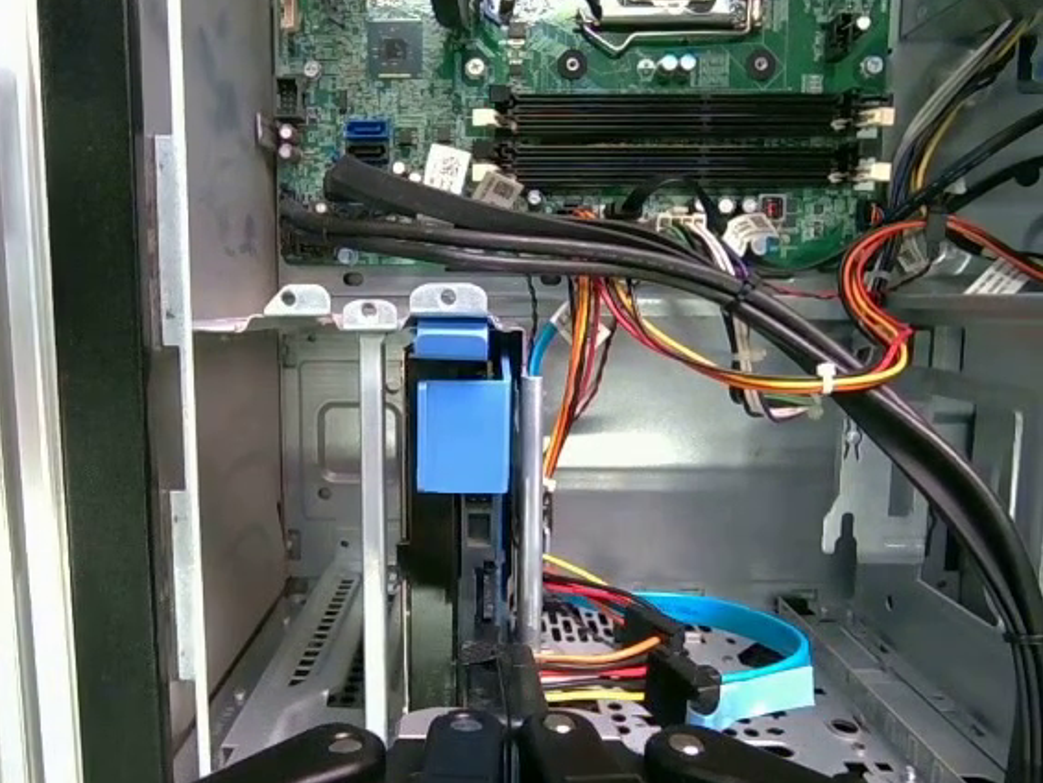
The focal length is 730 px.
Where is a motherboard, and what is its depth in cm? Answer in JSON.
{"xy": [558, 69], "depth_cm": 29.0}
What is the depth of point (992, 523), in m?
0.20
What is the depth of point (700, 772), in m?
0.10
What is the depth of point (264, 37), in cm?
28.7
